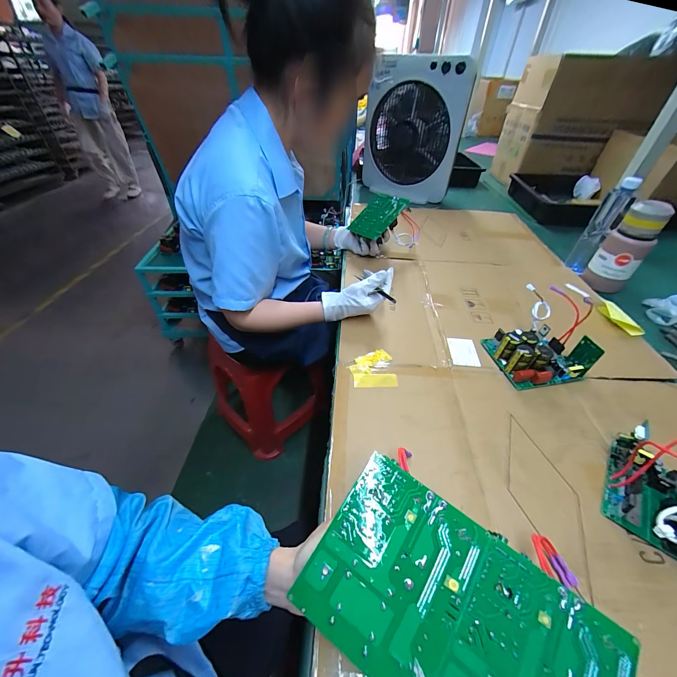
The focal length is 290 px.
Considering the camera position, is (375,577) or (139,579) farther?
(139,579)

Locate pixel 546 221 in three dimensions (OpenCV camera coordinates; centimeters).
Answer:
(78.0, -44.0, 110.4)

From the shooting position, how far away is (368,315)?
0.625m

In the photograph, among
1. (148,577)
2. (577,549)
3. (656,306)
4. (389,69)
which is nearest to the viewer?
(148,577)

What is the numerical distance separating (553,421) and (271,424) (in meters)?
0.799

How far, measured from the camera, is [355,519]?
0.265 m

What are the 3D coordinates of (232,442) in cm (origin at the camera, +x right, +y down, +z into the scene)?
(-41.4, 40.6, 115.0)

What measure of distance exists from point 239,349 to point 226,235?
1.084 ft

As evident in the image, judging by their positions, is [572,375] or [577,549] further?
[572,375]

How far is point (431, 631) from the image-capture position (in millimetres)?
231

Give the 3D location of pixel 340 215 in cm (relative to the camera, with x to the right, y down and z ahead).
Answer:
(1.0, -68.0, 163.6)

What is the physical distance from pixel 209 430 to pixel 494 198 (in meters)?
1.603

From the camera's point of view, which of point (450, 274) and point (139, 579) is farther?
point (450, 274)

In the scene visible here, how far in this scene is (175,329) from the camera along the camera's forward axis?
145.9 cm

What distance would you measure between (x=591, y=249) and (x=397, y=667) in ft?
3.205

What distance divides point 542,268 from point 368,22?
0.692 meters

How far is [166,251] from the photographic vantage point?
1354mm

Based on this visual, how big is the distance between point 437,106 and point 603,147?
30.94 inches

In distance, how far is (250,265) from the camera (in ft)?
1.761

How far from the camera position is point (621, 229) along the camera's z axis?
71.9 cm

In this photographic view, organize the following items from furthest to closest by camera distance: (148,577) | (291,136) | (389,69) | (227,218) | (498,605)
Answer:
(389,69) → (291,136) → (227,218) → (148,577) → (498,605)

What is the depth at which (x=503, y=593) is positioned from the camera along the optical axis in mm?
243

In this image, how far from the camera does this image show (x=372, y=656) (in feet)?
0.733
